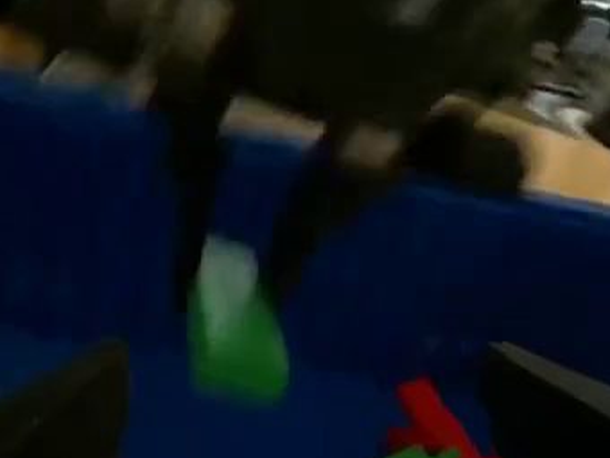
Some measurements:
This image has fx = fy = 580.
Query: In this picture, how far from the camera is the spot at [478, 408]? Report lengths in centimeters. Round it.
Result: Maybe 52 centimeters.
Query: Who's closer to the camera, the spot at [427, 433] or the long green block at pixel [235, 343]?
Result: The long green block at pixel [235, 343] is nearer the lens.
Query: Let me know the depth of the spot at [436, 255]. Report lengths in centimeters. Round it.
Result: Around 42 centimeters.
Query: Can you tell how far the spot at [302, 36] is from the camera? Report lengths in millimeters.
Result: It's roughly 182 millimeters from the lens.
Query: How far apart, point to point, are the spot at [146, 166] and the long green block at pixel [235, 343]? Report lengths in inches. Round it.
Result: roughly 7 inches
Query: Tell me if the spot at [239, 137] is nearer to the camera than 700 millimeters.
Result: Yes
